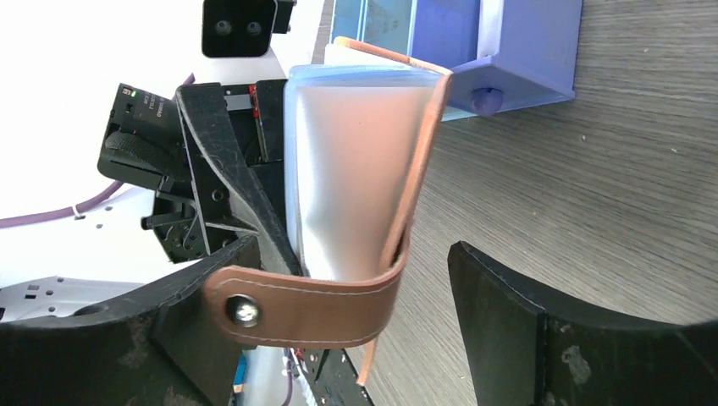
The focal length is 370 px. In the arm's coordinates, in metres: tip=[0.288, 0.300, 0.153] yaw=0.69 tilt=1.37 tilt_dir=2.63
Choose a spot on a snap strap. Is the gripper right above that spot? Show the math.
Snap strap: at (305, 304)
Going straight down, the gripper lands at: (560, 264)
Error right in the picture ≈ 0.032 m (as if seen from straight overhead; perspective puts the point's pixel left of the landing spot)
Error up in the picture ≈ -0.024 m
Picture right, in the arm's axes = (cos(yaw), sin(yaw)) = (cos(0.69), sin(0.69)) = (0.771, 0.637)
Picture up, in the arm's axes = (-sin(yaw), cos(yaw)) = (-0.637, 0.771)
Move = error right × picture right + error up × picture up = 0.032 × (0.771, 0.637) + (-0.024) × (-0.637, 0.771) = (0.040, 0.002) m
Goal = tip + move = (0.288, 0.300) + (0.040, 0.002) = (0.328, 0.302) m
Distance to move = √(0.040² + 0.002²) = 0.040 m
Lined up (within 0.02 m)? 0.040 ≥ 0.02, so no
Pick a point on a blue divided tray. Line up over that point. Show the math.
Blue divided tray: at (524, 51)
Going straight down, the gripper lands at: (560, 264)
Error right in the picture ≈ 0.033 m (as if seen from straight overhead; perspective puts the point's pixel left of the landing spot)
Error up in the picture ≈ 0.103 m
Picture right, in the arm's axes = (cos(yaw), sin(yaw)) = (cos(0.69), sin(0.69)) = (0.771, 0.637)
Picture up, in the arm's axes = (-sin(yaw), cos(yaw)) = (-0.637, 0.771)
Move = error right × picture right + error up × picture up = 0.033 × (0.771, 0.637) + 0.103 × (-0.637, 0.771) = (-0.040, 0.100) m
Goal = tip + move = (0.288, 0.300) + (-0.040, 0.100) = (0.248, 0.400) m
Distance to move = √((-0.040)² + 0.100²) = 0.108 m
Lined up already (within 0.02 m)? 0.108 ≥ 0.02, so no
